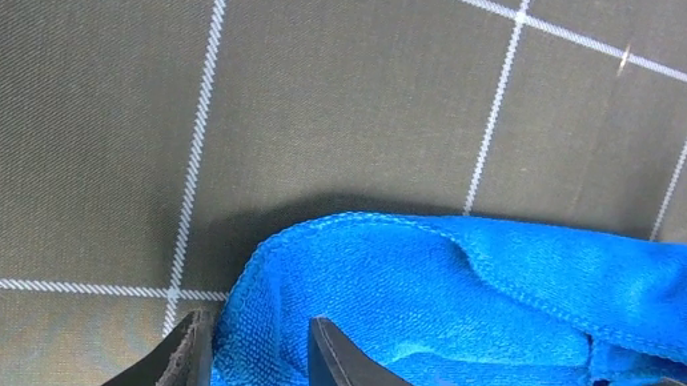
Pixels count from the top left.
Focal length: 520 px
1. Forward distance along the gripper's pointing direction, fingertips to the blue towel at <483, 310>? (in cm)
Along the tool axis, the blue towel at <483, 310> sits beyond the tool tip by 2.4 cm.
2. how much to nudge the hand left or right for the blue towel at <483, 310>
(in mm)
The lateral shift required before the jaws line up with the blue towel at <483, 310> is 80 mm to the right.
